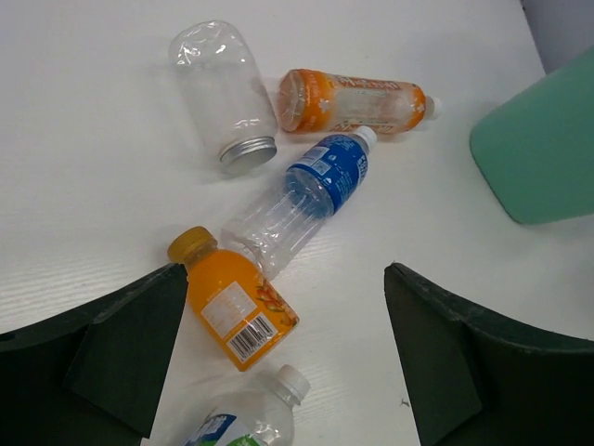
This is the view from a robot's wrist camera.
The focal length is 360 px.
Suppose the image is mirrored top-to-bottom; is the orange juice bottle seen at [238, 306] then positioned lower in it than the white cap seen at [295, 383]?
A) no B) yes
Answer: B
For a loop over y counting down from height-1 in top-left-origin pixel coordinates, which is reached first, the orange juice bottle seen at [238, 306] or the white cap seen at [295, 383]?
A) the white cap B) the orange juice bottle
Answer: A
